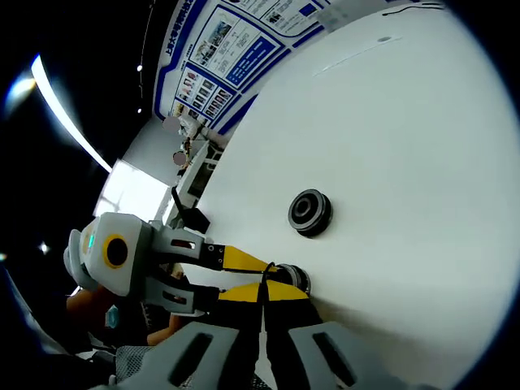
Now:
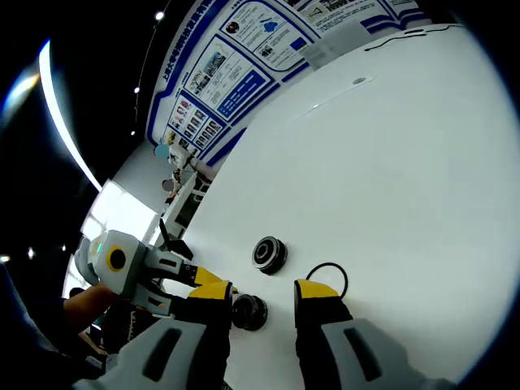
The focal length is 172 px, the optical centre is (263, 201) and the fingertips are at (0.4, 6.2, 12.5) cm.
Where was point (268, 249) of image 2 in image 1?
[311, 205]
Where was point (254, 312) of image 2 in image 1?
[296, 286]
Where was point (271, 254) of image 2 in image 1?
[316, 211]
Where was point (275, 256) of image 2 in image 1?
[321, 213]
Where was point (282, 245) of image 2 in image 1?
[327, 201]
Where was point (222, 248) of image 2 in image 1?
[246, 212]
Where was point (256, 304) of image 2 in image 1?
[297, 276]
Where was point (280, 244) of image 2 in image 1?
[326, 199]
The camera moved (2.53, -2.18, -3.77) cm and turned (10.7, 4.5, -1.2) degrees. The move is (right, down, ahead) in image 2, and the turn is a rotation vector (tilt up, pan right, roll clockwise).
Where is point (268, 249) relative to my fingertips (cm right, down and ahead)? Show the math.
Same point in image 1: (311, 205)
Lens distortion: small
Without the rotation = (311, 205) rotated by (-10.7, -4.5, 1.2) degrees = (297, 238)
Parallax in x = 297 - 268 = 29 px
Pixels from centre = 297 - 263 = 34 px
Depth = (focal length * move right - pixels from centre * move ahead) / parallax = (172 * 2.53 - 34 * (-3.77)) / 29 = (435.16 - (-128.18)) / 29 = 563.34 / 29 = 19.4 cm
Right of the camera ≈ 0.6 cm
Down from the camera ≈ 5.7 cm
Offset = (right, down, depth) - fingertips = (0.6, 5.7, 19.4) - (0.4, 6.2, 12.5) = (0.2, -0.5, 6.9) cm
Between the fingers? no
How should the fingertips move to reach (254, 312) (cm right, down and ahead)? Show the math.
Same point in image 1: (296, 286)
Lens distortion: too large to triangulate
Estimated depth ≈ 14.6 cm
Right of the camera ≈ -0.9 cm
Down from the camera ≈ 11.2 cm
Offset = (right, down, depth) - fingertips = (-0.9, 11.2, 14.6) - (0.4, 6.2, 12.5) = (-1.3, 5.0, 2.1) cm
Between the fingers? no
